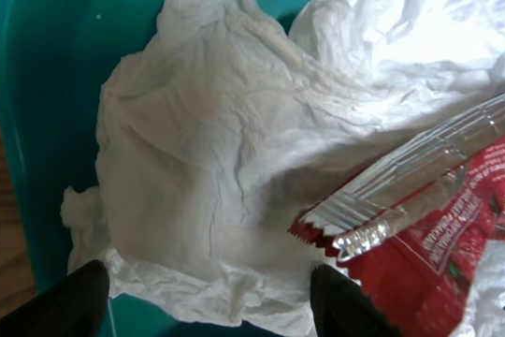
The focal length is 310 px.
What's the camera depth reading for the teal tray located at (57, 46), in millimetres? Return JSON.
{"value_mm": 86}
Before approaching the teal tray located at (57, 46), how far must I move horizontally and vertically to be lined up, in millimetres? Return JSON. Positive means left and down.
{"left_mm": 43, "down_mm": -66}
